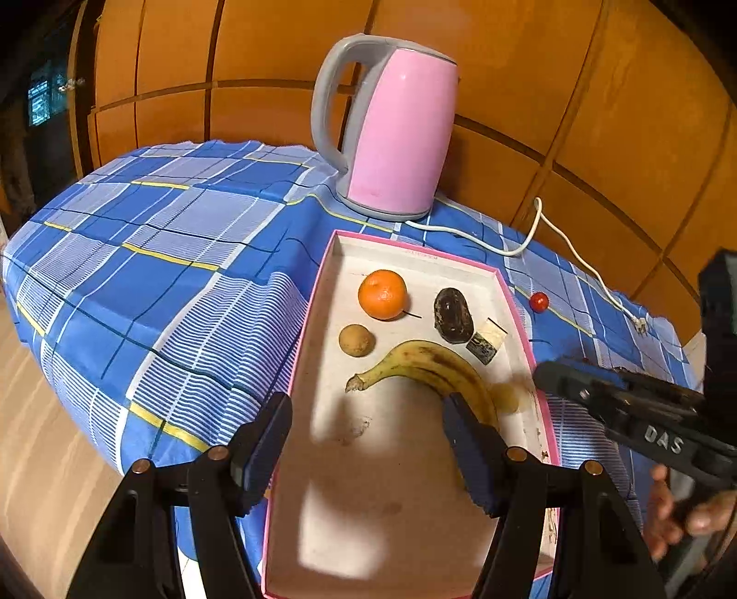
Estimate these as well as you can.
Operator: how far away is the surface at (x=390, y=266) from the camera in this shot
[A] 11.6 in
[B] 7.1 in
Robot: [A]
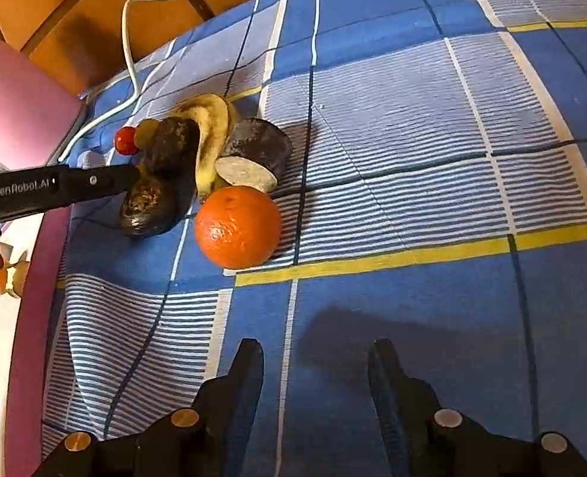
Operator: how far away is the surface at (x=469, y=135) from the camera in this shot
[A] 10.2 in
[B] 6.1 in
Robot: [B]
